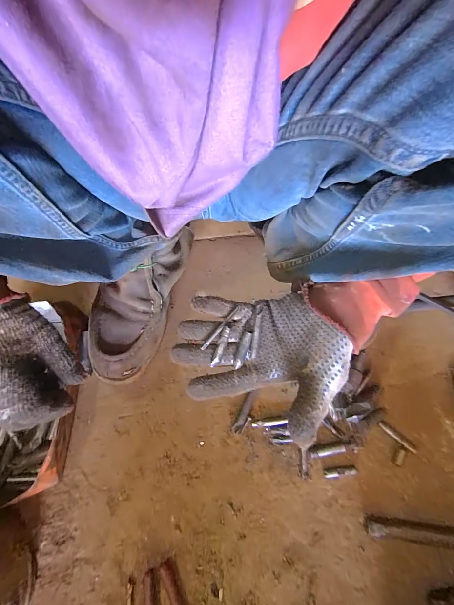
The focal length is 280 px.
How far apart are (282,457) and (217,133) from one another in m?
0.384

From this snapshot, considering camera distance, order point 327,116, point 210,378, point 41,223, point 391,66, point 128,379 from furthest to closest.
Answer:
point 128,379 > point 210,378 > point 41,223 > point 327,116 > point 391,66

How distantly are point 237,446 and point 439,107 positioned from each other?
39.9 cm

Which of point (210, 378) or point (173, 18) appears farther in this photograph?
point (210, 378)

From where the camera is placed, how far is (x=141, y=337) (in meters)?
0.401

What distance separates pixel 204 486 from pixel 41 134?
402 mm

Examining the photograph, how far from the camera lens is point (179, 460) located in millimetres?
382

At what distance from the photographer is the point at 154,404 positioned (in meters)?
0.417

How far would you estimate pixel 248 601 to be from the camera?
1.012 feet

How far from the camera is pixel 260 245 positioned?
0.509 m

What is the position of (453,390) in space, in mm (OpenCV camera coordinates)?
(321, 125, 400)

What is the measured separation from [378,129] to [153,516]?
17.39 inches

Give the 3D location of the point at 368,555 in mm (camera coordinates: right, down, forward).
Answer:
(163, 292, 326)

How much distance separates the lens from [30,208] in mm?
198

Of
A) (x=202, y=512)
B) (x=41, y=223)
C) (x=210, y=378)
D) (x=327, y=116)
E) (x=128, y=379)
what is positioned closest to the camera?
(x=327, y=116)

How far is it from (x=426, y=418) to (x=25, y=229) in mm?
512

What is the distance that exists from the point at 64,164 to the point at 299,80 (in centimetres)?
17.2

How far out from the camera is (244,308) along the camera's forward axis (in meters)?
0.317

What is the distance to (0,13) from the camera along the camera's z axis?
11.7cm

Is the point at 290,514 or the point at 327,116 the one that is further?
the point at 290,514

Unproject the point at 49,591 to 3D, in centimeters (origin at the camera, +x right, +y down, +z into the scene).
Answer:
(-20.6, 33.4, 32.7)

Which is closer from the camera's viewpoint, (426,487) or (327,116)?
(327,116)

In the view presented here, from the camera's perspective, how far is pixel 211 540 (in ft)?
1.107
